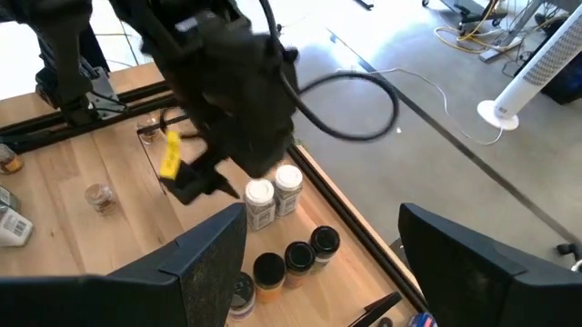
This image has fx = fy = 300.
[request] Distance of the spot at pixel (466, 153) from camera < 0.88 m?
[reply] no
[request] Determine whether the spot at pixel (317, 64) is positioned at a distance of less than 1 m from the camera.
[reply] no
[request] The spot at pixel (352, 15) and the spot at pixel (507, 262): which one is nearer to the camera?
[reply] the spot at pixel (507, 262)
